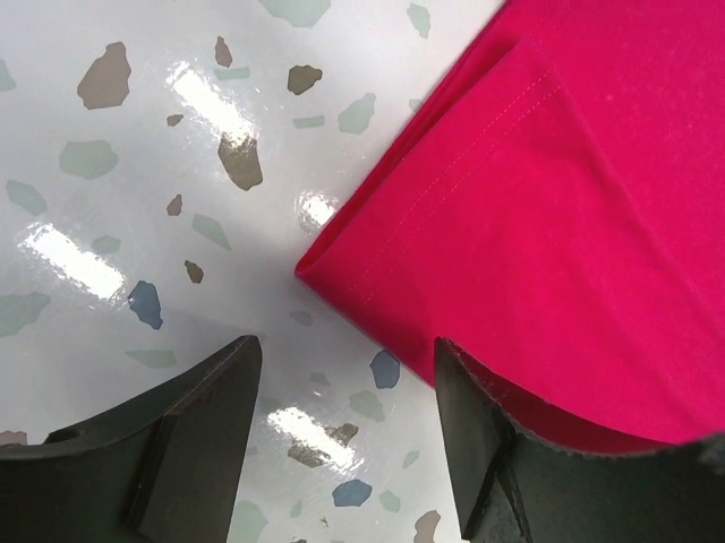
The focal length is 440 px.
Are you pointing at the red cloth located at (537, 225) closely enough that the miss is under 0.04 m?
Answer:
No.
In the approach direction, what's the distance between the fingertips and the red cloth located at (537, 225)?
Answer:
2.1 in.
